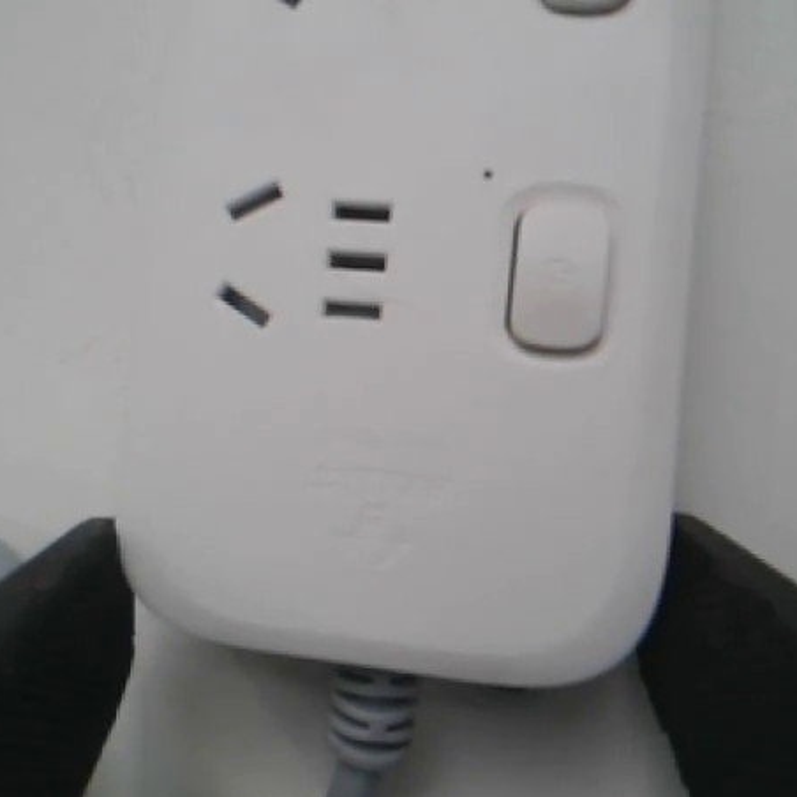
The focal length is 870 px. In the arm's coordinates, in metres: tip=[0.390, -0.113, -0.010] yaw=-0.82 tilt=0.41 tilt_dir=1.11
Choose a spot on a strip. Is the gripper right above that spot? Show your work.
Strip: at (385, 425)
Spot straight below the gripper: (393, 615)
Offset right in the picture ≈ 0.001 m
Offset up in the picture ≈ 0.028 m
Picture right, in the arm's axes = (cos(yaw), sin(yaw)) = (cos(-0.82), sin(-0.82)) = (0.682, -0.731)
Picture up, in the arm's axes = (-sin(yaw), cos(yaw)) = (0.731, 0.682)
Move = offset right × picture right + offset up × picture up = 0.001 × (0.682, -0.731) + 0.028 × (0.731, 0.682) = (0.021, 0.018) m
Target = tip + move = (0.390, -0.113) + (0.021, 0.018) = (0.411, -0.095) m
Length of the move = √(0.021² + 0.018²) = 0.028 m
Lined up (within 0.02 m)? 0.028 ≥ 0.02, so no
